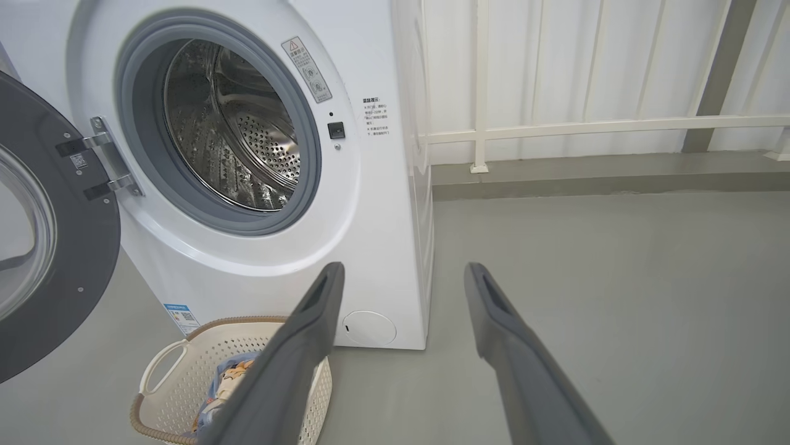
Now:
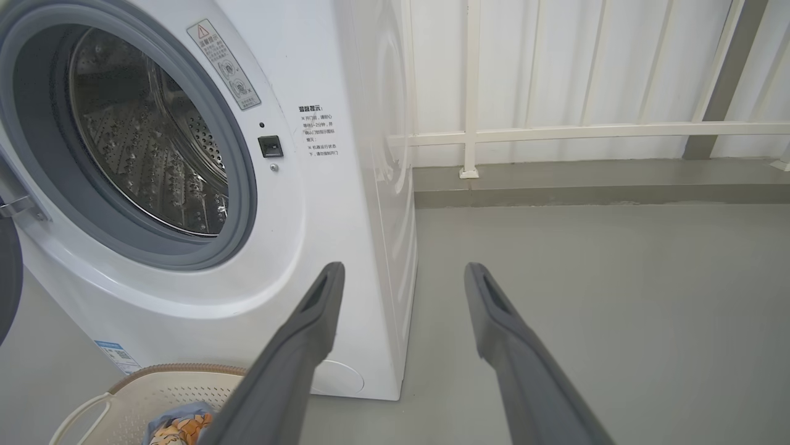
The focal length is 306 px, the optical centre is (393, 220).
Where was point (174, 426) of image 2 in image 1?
[241, 366]
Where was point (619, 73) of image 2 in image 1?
[618, 74]
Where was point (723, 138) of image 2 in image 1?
[719, 131]
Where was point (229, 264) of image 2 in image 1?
[291, 229]
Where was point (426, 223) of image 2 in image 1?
[440, 214]
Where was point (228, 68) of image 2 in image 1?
[310, 72]
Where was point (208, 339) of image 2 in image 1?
[267, 296]
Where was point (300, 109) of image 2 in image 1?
[363, 100]
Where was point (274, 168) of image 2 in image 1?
[337, 147]
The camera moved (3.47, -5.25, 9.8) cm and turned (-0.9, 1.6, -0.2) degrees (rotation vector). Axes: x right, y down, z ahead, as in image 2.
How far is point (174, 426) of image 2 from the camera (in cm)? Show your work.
In image 1: (241, 366)
Lens distortion: too large to triangulate
Depth by eye ≈ 42.2 cm
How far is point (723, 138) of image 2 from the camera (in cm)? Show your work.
In image 1: (719, 131)
Lens distortion: too large to triangulate
Depth by eye ≈ 99.9 cm
